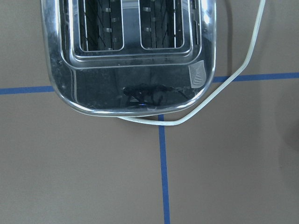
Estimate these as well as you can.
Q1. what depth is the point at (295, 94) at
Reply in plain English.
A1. That's 15.0 in.

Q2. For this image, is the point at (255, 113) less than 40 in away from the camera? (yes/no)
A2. yes

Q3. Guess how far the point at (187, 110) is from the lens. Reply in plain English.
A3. Around 14.7 in.

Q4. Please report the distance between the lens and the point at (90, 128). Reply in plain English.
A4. The depth is 14.5 in.

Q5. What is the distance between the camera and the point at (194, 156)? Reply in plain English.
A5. That's 14.8 in.

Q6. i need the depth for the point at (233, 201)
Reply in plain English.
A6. It's roughly 15.1 in from the lens.

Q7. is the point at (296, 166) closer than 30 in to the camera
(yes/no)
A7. yes

